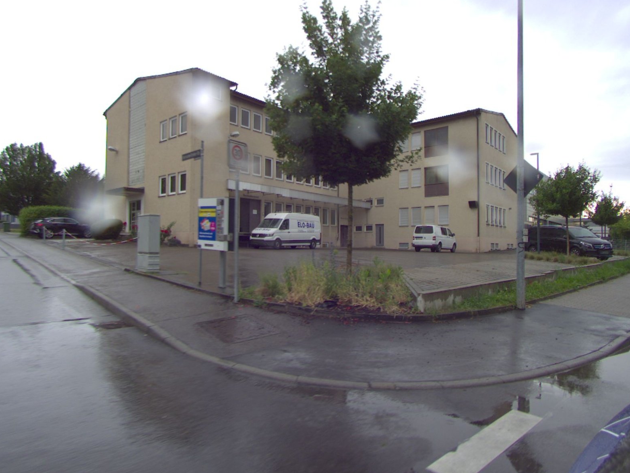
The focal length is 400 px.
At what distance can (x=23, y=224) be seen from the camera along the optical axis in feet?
98.5

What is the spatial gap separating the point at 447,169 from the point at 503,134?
6.42 metres

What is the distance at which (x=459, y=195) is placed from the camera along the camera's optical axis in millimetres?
34464

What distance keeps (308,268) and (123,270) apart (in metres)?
6.17

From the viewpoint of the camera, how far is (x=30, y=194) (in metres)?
51.0

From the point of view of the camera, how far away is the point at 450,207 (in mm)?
34933

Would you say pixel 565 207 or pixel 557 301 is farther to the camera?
pixel 565 207

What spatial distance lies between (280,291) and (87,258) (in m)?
10.3

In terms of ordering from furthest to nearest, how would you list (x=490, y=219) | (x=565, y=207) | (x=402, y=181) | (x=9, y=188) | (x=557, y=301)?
(x=9, y=188)
(x=402, y=181)
(x=490, y=219)
(x=565, y=207)
(x=557, y=301)

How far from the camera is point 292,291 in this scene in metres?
7.47

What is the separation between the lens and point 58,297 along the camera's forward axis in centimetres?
753

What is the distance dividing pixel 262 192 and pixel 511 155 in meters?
24.8

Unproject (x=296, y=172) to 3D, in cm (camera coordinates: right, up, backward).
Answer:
(-40, 130, -842)

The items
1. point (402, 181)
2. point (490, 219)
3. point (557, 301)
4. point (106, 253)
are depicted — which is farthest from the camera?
point (402, 181)

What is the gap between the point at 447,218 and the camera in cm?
3516

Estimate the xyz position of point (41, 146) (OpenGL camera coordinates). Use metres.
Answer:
(-37.72, 11.86, -52.95)

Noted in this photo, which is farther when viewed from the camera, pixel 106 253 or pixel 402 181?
pixel 402 181

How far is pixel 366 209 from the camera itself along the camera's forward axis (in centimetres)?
4024

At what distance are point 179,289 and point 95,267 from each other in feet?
17.7

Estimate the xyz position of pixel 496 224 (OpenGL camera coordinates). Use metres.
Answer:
(15.58, 1.03, -35.44)

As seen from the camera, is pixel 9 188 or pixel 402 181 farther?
pixel 9 188

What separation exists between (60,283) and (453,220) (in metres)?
31.3

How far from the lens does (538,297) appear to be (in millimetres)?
9484
